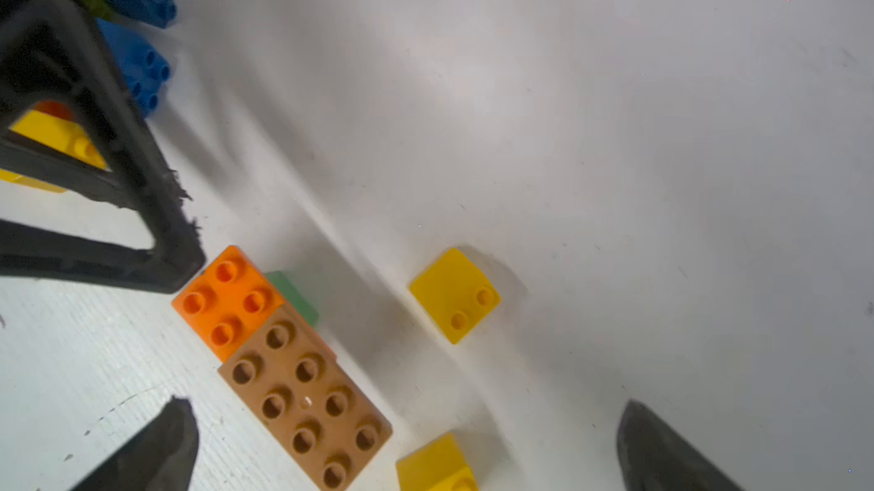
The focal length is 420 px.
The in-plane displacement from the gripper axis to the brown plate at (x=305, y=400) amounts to 0.036 m left and 0.049 m down.
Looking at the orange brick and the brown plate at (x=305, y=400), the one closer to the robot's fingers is the brown plate.
